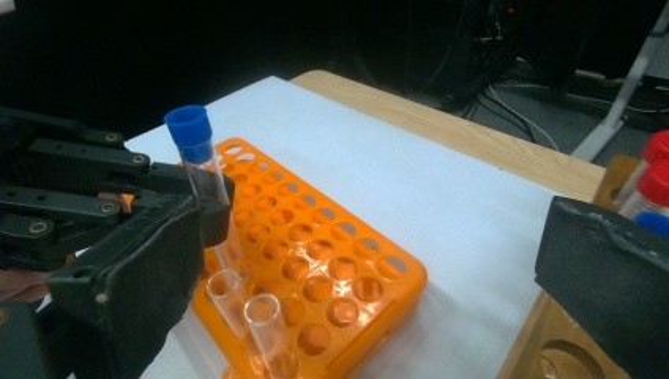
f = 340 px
Distance of the surface at x=280, y=38 relative to the surface at x=106, y=70?
Roughly 70.2 cm
Report the depth value at the surface at x=106, y=70.
Roughly 79.1 cm
In this picture, how far from the camera is the surface at x=338, y=155?
Roughly 39.6 cm
